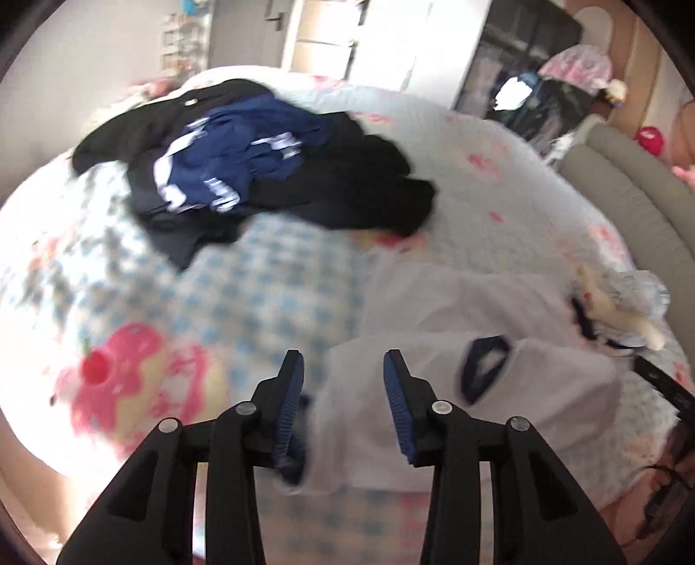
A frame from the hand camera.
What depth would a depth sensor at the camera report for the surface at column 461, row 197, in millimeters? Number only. 468
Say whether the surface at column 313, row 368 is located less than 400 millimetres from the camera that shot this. Yes.
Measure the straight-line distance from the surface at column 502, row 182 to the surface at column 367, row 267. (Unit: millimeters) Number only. 627
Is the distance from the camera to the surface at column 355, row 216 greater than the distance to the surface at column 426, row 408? Yes.
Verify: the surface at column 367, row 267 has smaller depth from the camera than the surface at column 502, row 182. Yes.
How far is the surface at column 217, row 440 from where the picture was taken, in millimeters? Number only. 59
